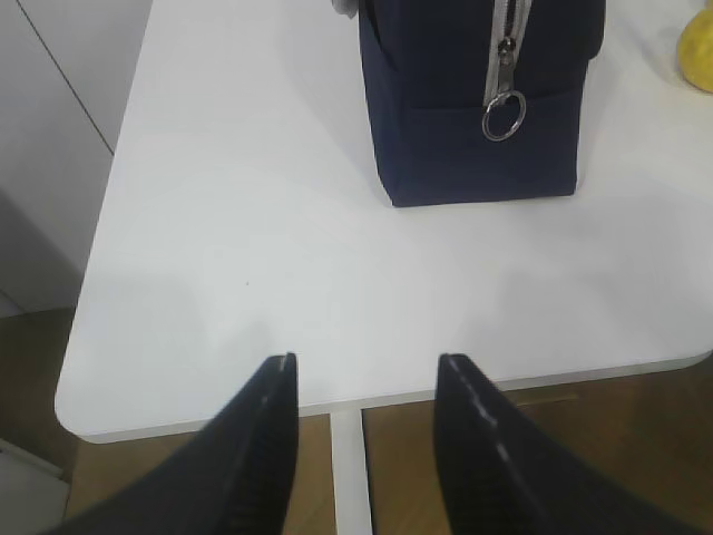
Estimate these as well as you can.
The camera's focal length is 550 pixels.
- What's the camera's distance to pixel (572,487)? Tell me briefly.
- Measured from the camera, pixel (572,487) is 70 mm away.
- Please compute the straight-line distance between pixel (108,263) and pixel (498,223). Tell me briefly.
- Going straight from pixel (108,263) to pixel (498,223) covers 306 mm.
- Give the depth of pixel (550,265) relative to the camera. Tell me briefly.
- From the lens, pixel (550,265) is about 394 mm away.
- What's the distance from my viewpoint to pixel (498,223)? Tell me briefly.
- The picture puts pixel (498,223) at a depth of 419 mm.
